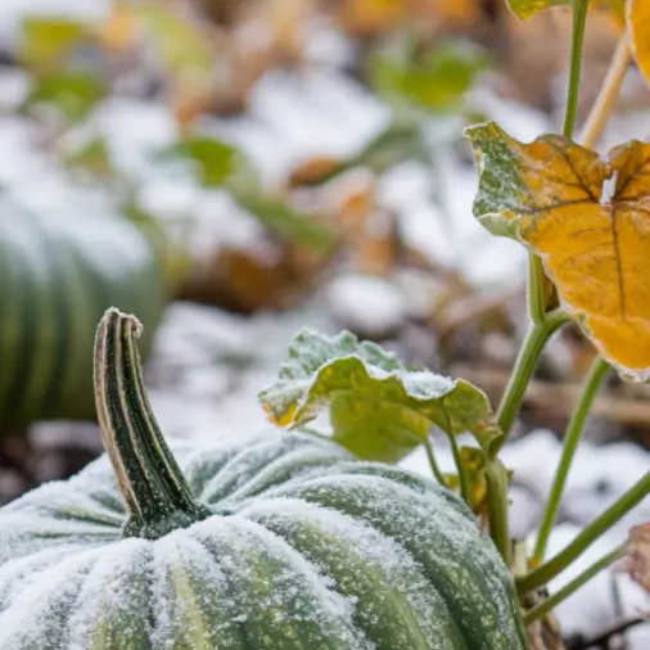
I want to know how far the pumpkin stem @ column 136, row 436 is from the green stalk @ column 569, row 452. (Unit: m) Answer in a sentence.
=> The pumpkin stem @ column 136, row 436 and the green stalk @ column 569, row 452 are 0.183 meters apart.
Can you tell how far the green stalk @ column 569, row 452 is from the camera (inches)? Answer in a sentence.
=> From where the picture was taken, the green stalk @ column 569, row 452 is about 34.9 inches away.
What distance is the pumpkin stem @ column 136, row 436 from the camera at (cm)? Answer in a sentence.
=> Relative to the camera, the pumpkin stem @ column 136, row 436 sits at a depth of 81.9 centimeters.
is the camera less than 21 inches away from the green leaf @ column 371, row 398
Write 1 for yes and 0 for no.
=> 0
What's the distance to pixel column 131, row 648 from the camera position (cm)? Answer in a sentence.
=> Looking through the camera, pixel column 131, row 648 is about 76.8 centimeters away.
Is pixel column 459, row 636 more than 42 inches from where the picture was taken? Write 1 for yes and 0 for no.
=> 0
